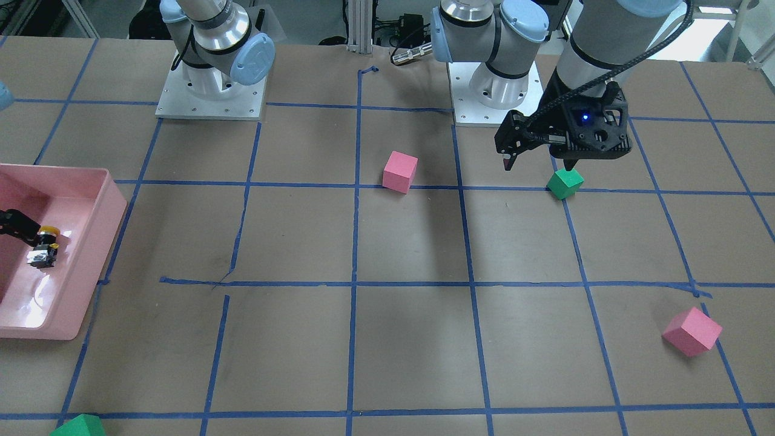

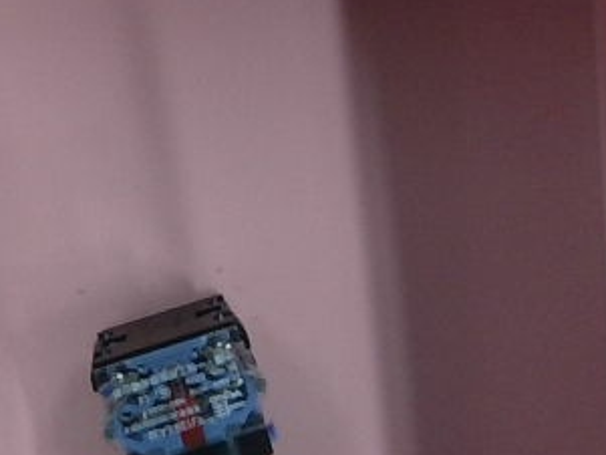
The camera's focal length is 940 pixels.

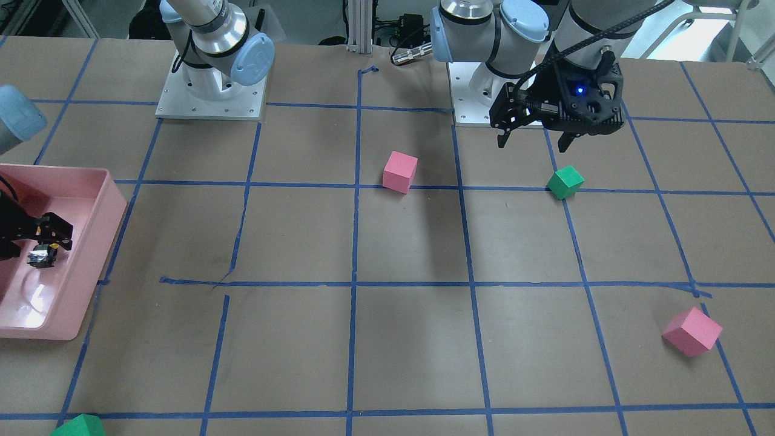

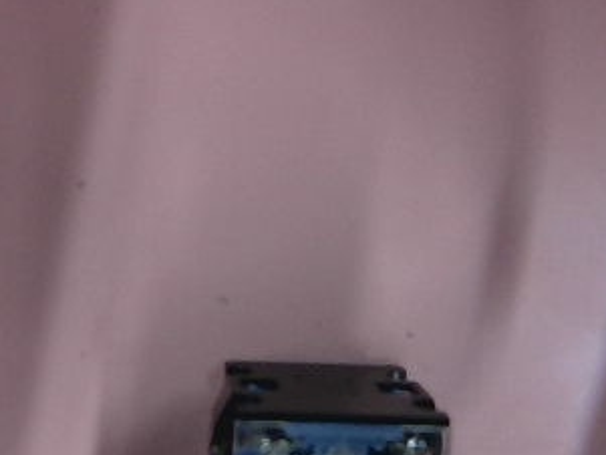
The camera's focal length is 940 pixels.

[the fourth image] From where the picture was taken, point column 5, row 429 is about 16 centimeters away.
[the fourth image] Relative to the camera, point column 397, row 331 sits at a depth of 17 centimeters.
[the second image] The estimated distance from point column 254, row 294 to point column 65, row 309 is 5 centimeters.
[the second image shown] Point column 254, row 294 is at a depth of 23 centimeters.
